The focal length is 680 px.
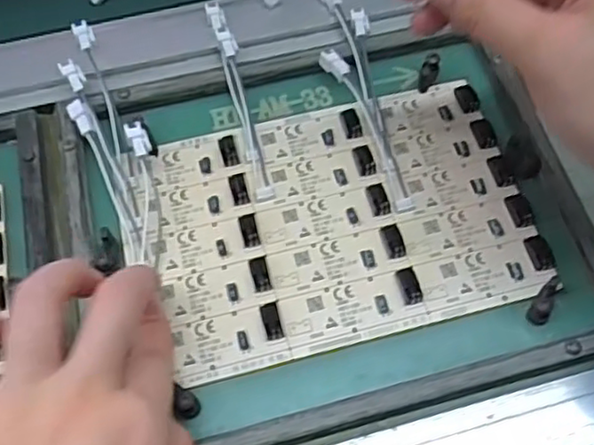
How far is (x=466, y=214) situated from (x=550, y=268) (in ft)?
0.155

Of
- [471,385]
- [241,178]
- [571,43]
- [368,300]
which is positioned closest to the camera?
[571,43]

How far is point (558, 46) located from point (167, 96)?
0.676 ft

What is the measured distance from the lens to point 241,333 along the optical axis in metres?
0.304

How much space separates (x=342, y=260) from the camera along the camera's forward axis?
0.320 meters

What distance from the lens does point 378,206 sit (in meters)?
0.332

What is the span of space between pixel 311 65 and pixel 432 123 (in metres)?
0.074

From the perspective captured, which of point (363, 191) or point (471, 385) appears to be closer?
point (471, 385)

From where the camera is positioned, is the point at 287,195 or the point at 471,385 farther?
the point at 287,195

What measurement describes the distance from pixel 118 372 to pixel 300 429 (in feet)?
0.269

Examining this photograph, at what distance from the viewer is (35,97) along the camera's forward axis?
0.360 meters

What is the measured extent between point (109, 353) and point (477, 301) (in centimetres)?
16.4

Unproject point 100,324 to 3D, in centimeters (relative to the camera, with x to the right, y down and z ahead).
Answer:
(-6.9, 3.6, 24.1)

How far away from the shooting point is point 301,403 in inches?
11.50

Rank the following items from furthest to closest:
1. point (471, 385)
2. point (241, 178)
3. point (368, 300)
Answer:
point (241, 178), point (368, 300), point (471, 385)

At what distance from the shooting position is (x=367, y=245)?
322 mm

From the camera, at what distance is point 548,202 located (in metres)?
0.326

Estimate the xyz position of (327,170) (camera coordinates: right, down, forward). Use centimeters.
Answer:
(1.5, -2.6, 34.4)

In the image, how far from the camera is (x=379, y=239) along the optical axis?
0.323 metres

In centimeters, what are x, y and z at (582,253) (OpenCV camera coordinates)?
(13.3, 1.4, 30.9)

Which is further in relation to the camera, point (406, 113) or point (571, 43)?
point (406, 113)

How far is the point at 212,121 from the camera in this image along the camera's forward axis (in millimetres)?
363

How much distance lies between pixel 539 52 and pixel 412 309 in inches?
5.02
